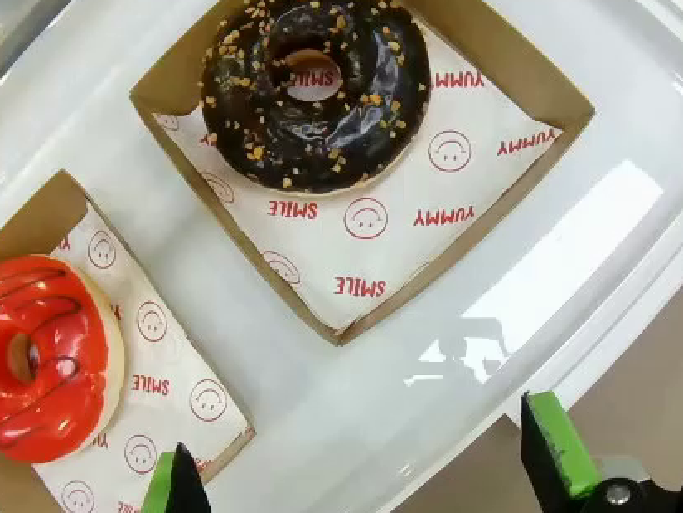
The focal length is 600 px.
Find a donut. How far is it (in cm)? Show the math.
Location: (287, 143)
Edge pixels: (199, 83), (430, 83)
Size in pixels = 430 - 199 = 231 px
Real size: about 9.2 cm
Depth = focal length * real size / size in pixels = 600 * 9.2 / 231 = 23.9 cm
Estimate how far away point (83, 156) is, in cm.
28.1
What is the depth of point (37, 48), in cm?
29.0
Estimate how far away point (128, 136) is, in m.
0.28
